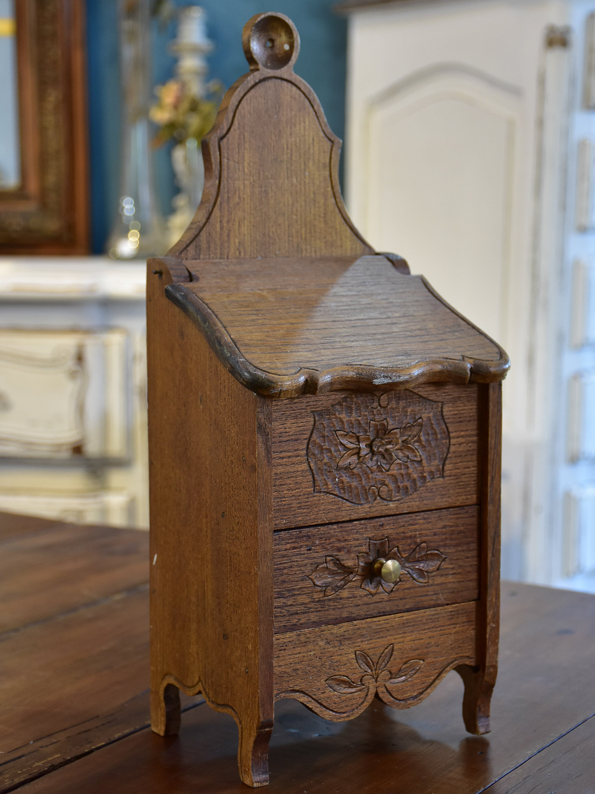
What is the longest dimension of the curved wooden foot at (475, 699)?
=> About 4.2 cm, I think.
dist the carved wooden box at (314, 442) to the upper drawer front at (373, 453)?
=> Estimated: 4.0 cm.
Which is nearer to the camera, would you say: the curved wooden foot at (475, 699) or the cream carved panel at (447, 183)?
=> the curved wooden foot
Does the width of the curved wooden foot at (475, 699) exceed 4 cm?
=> nope
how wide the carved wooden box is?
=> 19.9 cm or so.
